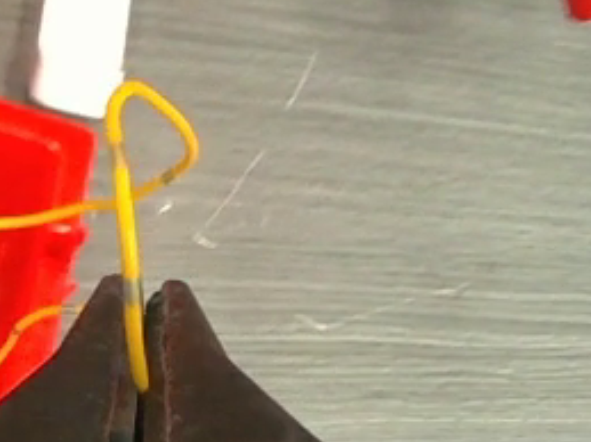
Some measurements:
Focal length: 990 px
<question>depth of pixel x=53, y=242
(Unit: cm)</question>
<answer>24.0cm</answer>
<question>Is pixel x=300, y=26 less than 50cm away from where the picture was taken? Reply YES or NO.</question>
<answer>YES</answer>
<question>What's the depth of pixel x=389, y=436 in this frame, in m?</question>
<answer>0.357m</answer>
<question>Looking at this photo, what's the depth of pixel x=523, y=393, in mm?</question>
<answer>389mm</answer>
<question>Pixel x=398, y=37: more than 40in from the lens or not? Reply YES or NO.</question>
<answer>NO</answer>
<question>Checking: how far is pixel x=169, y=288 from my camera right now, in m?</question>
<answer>0.139m</answer>
